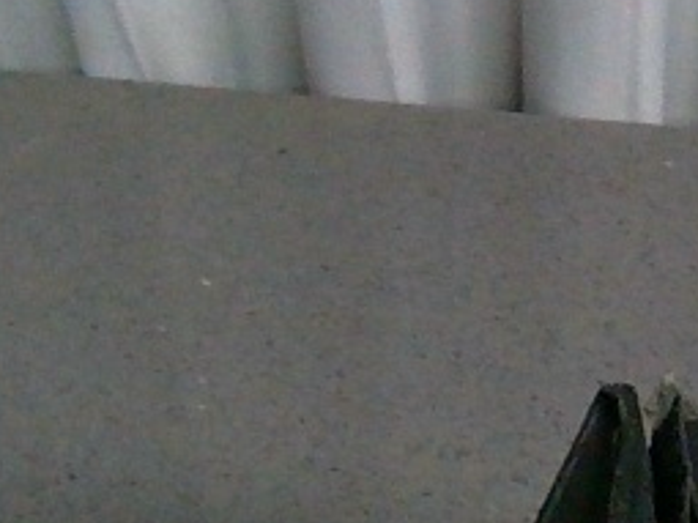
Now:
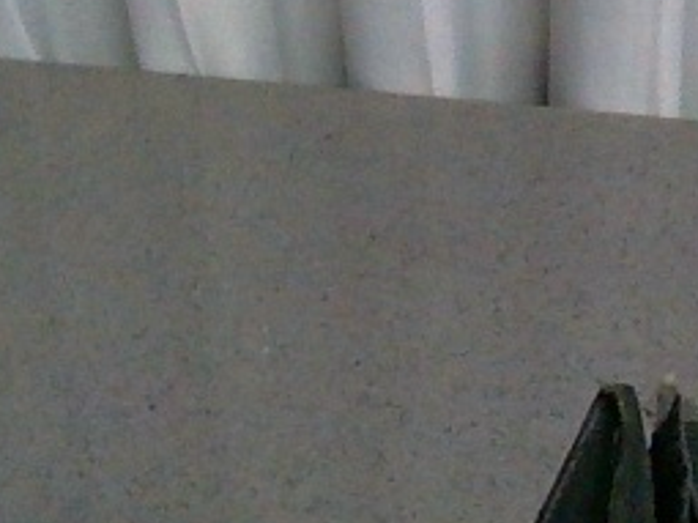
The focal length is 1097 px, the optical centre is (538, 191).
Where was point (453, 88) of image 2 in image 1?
[418, 94]
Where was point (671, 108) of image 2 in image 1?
[653, 113]
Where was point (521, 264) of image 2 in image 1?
[486, 299]
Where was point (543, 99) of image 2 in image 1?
[516, 105]
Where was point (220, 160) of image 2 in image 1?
[165, 179]
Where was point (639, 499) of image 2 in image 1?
on the gripper
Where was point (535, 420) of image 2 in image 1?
[495, 489]
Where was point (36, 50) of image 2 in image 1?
out of view
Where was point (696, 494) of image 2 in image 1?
on the gripper
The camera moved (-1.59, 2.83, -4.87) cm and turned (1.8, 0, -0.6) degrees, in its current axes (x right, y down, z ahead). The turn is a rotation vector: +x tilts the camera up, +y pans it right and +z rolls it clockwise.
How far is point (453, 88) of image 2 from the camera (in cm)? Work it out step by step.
Match in image 1: (418, 94)
Lens distortion: small
Without the rotation = (418, 94) rotated by (-1.8, 0, 0.6) degrees = (419, 127)
Disparity in y = 127 - 88 = 39 px
Pixels from centre = 127 - 191 = -64 px
Depth = (focal length × move down - pixels from centre × move ahead) / disparity = (1097 × 2.83 - (-64) × (-4.87)) / 39 = (3104.51 - 311.68) / 39 = 2792.83 / 39 = 71.6 cm
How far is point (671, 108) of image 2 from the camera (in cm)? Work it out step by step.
Match in image 1: (653, 113)
Lens distortion: small
Without the rotation = (653, 113) rotated by (-1.8, 0, 0.6) degrees = (653, 149)
Disparity in y = 149 - 108 = 41 px
Pixels from centre = 149 - 191 = -42 px
Depth = (focal length × move down - pixels from centre × move ahead) / disparity = (1097 × 2.83 - (-42) × (-4.87)) / 41 = (3104.51 - 204.54) / 41 = 2899.97 / 41 = 70.7 cm
